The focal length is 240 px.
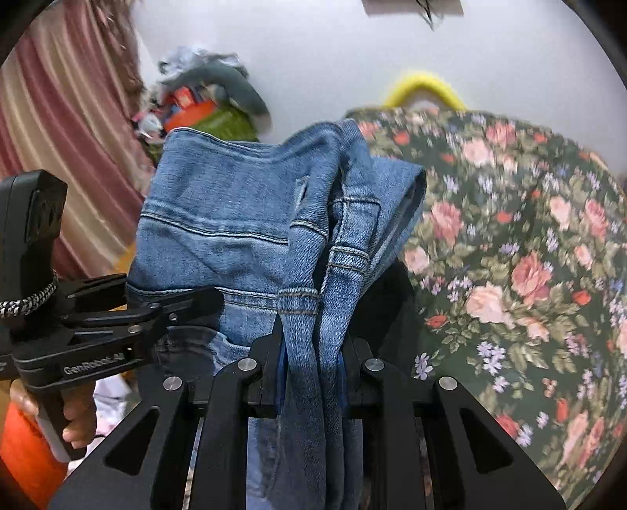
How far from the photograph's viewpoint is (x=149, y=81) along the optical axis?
3.666 ft

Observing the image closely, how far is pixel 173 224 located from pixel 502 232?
0.343 m

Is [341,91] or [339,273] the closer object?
[339,273]

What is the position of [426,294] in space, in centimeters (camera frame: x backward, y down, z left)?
(-23.4, 3.6, -12.7)

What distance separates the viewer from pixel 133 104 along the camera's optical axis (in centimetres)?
107.8

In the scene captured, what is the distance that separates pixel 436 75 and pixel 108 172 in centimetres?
180.0

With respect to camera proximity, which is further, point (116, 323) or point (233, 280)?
point (233, 280)

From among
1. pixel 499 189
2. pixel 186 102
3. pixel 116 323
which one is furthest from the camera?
pixel 186 102

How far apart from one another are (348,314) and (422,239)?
242 mm

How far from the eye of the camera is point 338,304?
0.099 meters

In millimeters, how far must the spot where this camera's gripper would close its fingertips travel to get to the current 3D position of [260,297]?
38

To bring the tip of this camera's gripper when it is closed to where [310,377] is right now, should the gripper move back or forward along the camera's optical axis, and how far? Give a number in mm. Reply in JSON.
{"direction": "back", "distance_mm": 41}

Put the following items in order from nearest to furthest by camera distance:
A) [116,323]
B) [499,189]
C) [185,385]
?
1. [185,385]
2. [116,323]
3. [499,189]

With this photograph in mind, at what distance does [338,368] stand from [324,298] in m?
0.029

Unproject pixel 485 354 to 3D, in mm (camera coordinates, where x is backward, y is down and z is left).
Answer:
(-133, 70, -132)

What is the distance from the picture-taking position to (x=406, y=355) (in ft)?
0.578

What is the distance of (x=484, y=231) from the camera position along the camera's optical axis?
25.3 centimetres

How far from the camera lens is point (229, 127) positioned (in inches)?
46.14

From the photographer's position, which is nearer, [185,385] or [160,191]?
[185,385]

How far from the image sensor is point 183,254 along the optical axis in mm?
151

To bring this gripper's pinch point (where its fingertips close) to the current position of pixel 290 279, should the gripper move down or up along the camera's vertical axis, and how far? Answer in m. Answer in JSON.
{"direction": "up", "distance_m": 0.029}

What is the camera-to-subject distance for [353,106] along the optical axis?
101.4cm

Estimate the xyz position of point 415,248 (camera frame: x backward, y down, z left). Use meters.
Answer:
(-0.293, -0.015, -0.141)

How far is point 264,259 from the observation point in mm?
148

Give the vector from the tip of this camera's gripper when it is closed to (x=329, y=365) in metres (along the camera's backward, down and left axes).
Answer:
(0.038, 0.006, -0.008)

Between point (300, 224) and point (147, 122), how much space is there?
1.697m

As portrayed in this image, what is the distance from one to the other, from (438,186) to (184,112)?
1.212 metres
